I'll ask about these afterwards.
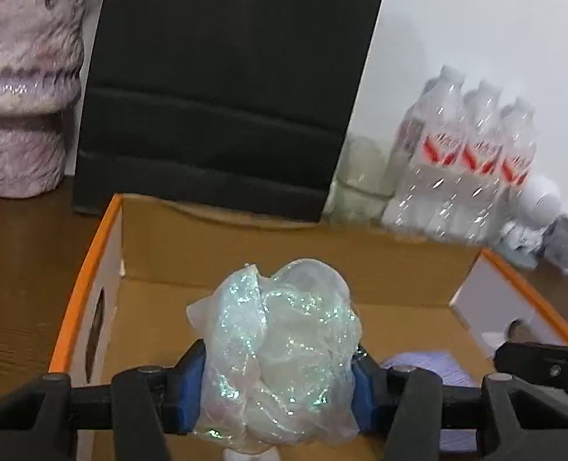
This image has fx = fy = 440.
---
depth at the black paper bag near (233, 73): 38.6 cm
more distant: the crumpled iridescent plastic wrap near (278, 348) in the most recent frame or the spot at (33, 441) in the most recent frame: the crumpled iridescent plastic wrap near (278, 348) in the most recent frame
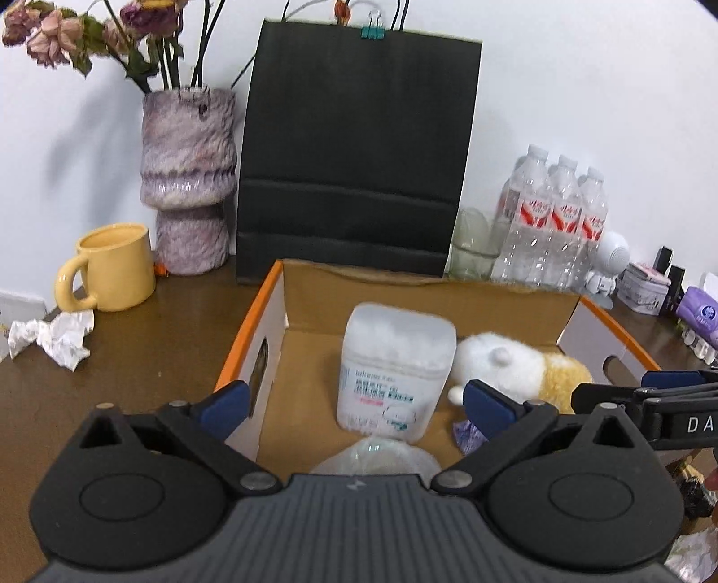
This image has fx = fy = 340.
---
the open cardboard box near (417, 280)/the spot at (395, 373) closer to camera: the spot at (395, 373)
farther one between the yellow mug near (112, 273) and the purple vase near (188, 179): the purple vase
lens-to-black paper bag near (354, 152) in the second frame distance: 34.4 cm
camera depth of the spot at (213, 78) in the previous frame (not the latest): 38.6 cm
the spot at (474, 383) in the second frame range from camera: 13.3 cm
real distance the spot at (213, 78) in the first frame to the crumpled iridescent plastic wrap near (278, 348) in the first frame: 31.7 cm
